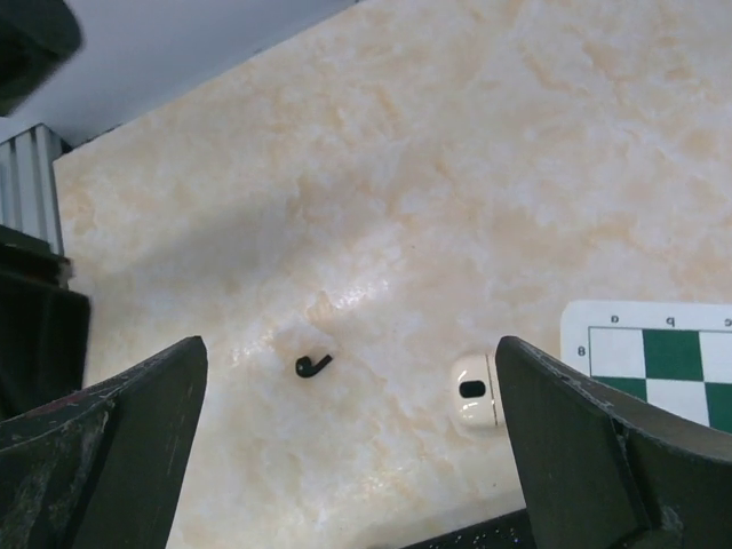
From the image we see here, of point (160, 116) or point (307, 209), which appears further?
point (160, 116)

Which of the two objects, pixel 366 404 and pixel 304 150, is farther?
pixel 304 150

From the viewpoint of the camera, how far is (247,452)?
15.89 inches

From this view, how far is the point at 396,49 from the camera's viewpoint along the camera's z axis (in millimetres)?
519

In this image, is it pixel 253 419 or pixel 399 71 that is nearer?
pixel 253 419

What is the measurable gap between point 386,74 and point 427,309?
257mm

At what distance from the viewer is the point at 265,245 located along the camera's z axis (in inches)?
18.51

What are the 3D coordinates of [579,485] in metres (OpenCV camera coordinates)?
(0.041, 0.040, 0.093)

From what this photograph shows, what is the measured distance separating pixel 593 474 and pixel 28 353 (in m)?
0.22

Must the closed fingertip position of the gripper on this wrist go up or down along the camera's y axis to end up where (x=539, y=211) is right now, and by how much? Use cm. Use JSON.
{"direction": "up", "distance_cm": 7.5}

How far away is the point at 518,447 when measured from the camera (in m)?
0.13

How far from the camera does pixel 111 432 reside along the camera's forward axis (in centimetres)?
8.9

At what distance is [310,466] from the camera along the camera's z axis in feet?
1.27

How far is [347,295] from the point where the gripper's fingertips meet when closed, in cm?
28.3

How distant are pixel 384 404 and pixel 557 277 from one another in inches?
6.73

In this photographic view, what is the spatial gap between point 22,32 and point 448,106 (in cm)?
36.2

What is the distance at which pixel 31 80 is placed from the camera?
0.711ft

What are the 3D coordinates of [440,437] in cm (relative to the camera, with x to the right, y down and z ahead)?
(5.6, 12.3, 37.2)

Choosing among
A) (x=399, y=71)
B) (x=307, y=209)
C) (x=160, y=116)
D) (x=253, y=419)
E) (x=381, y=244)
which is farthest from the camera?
(x=160, y=116)

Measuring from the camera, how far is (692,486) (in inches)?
2.46

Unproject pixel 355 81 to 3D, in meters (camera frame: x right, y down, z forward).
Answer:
(-0.012, -0.201, 0.516)

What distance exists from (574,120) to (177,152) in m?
0.40

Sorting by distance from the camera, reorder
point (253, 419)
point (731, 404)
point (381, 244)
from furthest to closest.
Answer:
1. point (381, 244)
2. point (253, 419)
3. point (731, 404)

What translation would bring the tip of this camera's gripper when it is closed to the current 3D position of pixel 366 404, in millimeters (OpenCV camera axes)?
(5, 82, 246)

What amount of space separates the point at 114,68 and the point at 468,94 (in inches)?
16.56

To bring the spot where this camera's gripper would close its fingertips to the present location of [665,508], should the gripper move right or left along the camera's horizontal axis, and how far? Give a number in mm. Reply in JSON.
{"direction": "right", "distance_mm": 46}

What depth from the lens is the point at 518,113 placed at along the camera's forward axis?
0.46m
